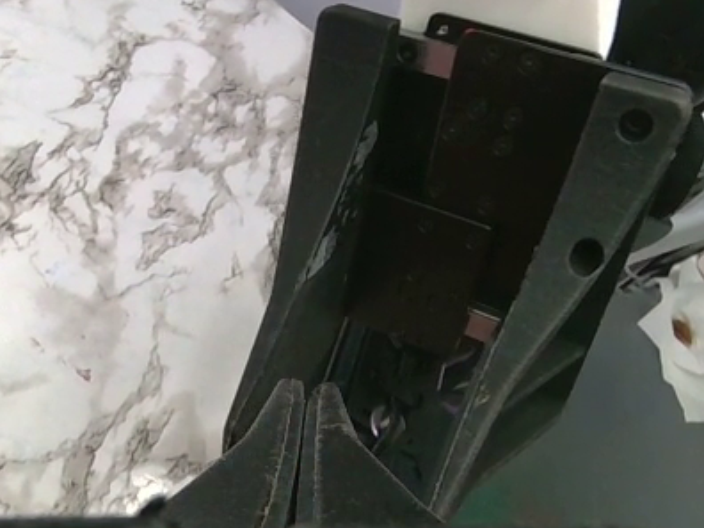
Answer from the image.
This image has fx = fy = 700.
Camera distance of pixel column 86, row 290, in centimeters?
Looks like 40.4 cm.
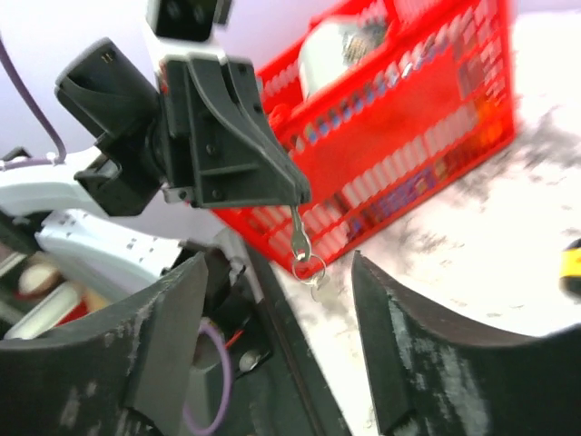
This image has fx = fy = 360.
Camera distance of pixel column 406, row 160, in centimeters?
Looks like 45.8 cm.
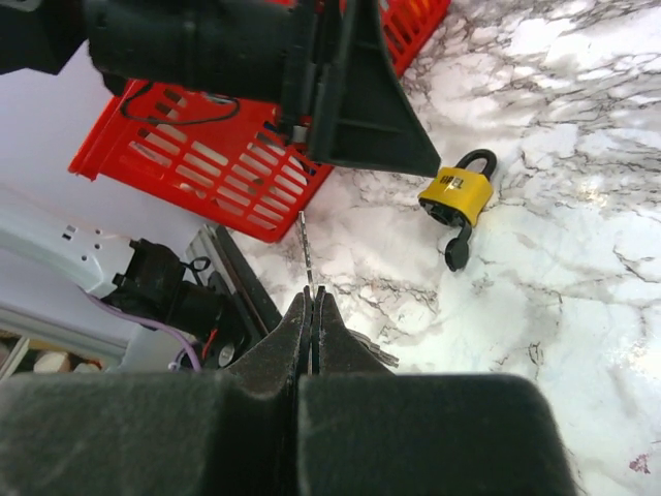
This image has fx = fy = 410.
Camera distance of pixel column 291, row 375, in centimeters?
Looks like 7.7 cm.
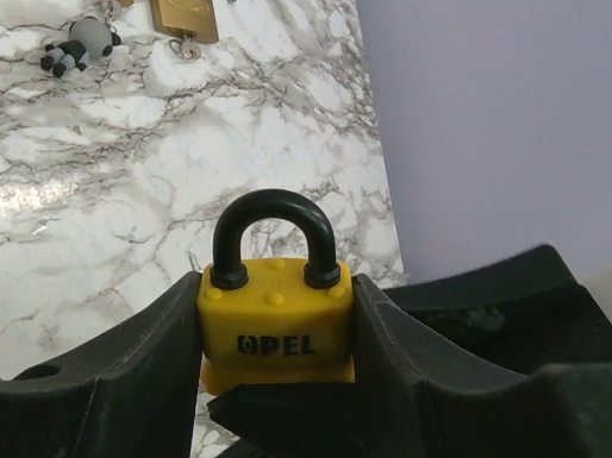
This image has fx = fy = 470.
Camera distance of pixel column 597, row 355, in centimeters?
Looks like 15.1 cm.
